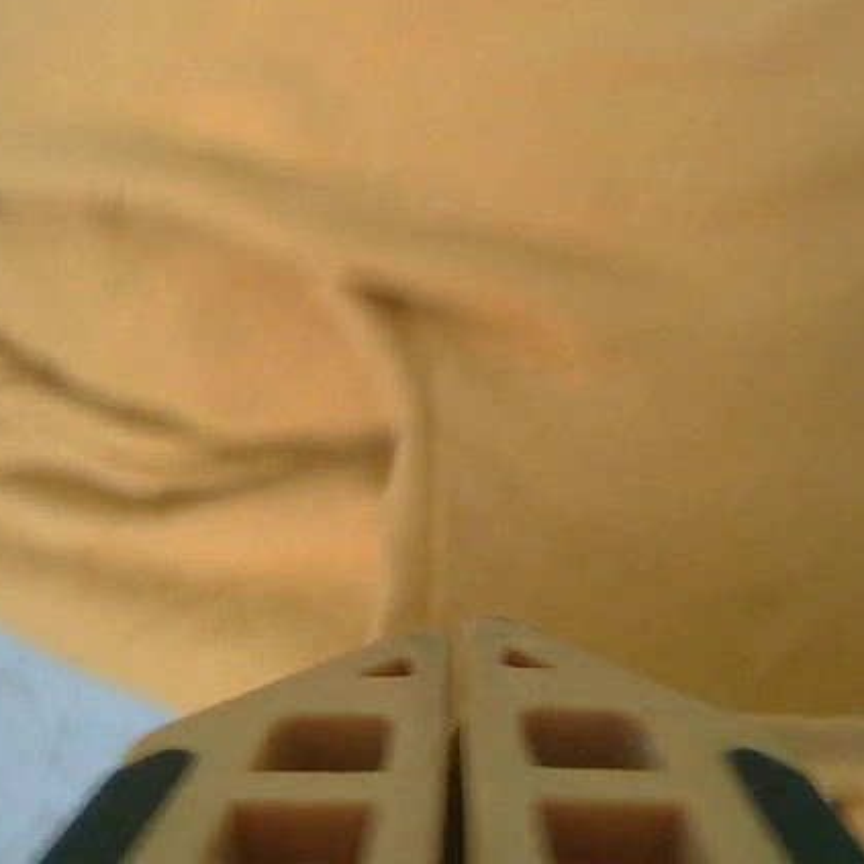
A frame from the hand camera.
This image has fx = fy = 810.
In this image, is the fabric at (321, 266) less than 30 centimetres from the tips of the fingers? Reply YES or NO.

YES

